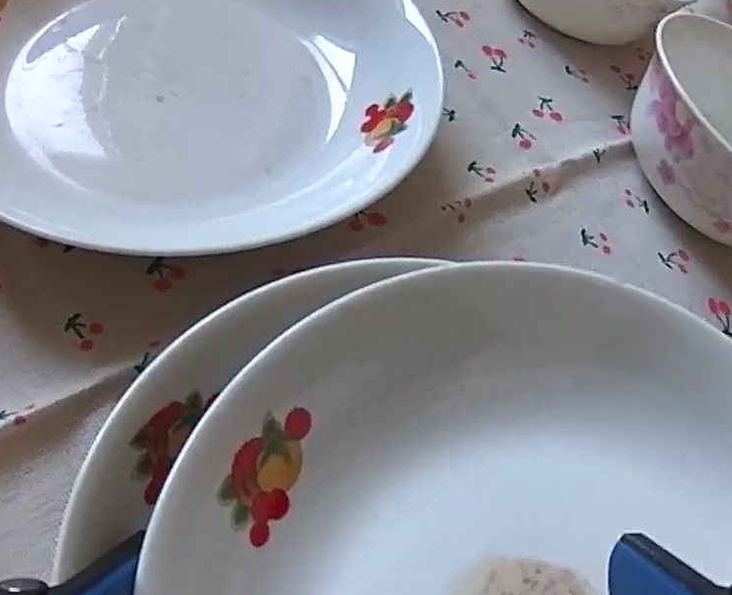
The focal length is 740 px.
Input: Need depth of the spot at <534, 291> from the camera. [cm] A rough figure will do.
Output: 17 cm
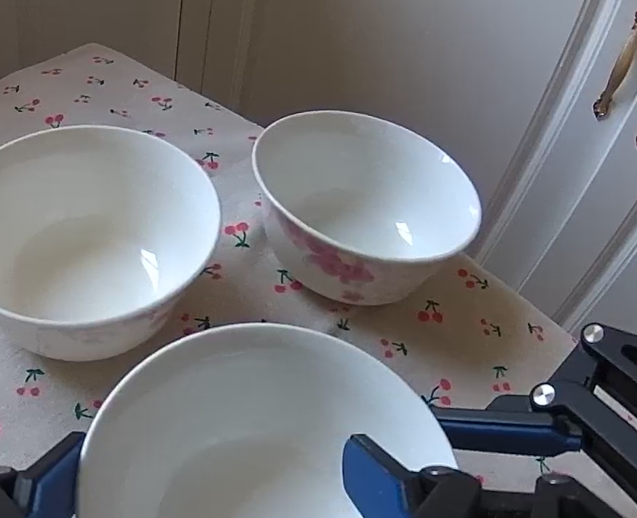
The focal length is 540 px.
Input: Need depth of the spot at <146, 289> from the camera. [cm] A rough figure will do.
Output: 24 cm
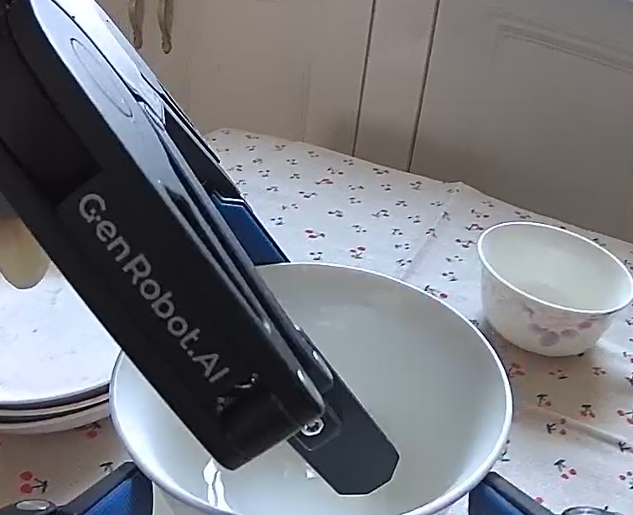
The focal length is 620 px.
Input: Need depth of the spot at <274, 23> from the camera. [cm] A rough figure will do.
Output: 88 cm
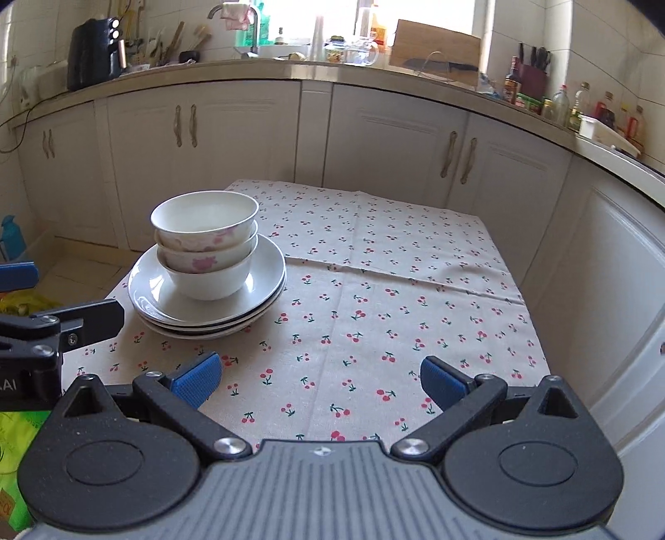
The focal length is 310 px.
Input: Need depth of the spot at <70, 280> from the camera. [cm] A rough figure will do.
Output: 113 cm
